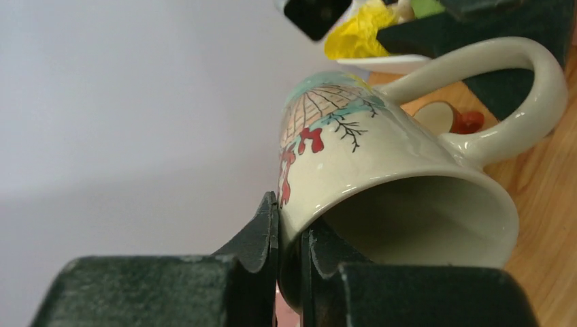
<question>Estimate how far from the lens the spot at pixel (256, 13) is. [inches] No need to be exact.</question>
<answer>Depth: 20 in.</answer>
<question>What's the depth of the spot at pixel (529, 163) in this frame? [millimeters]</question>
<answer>About 282 mm from the camera.</answer>
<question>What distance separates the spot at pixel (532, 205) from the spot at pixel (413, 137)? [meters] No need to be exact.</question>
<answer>About 0.25 m, straight-line.</answer>
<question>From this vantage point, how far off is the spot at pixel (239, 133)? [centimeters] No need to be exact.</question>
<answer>Estimated at 55 cm.</answer>
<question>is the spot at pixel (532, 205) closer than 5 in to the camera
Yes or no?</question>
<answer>no</answer>
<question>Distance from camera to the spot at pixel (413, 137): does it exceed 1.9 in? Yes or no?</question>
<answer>yes</answer>
